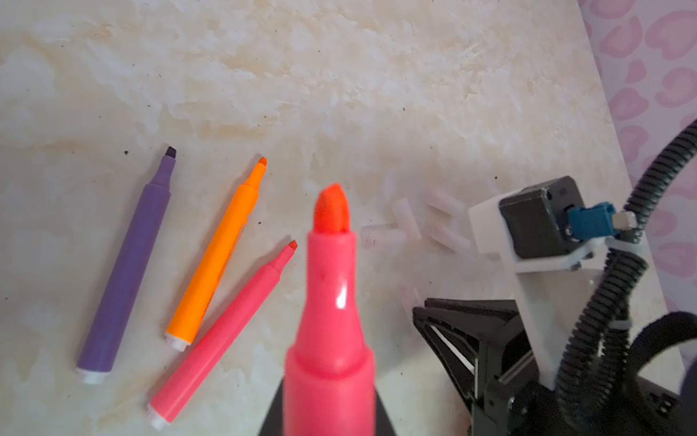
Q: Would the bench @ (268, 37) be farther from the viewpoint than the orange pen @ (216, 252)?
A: Yes.
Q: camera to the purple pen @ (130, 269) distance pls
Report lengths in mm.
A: ~186 millimetres.
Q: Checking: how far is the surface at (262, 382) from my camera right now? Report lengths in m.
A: ~0.228 metres.
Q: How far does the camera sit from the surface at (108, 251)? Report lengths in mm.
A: ~191 millimetres.
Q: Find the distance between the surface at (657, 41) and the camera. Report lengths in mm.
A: ~622 millimetres.
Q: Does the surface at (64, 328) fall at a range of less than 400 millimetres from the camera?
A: Yes.
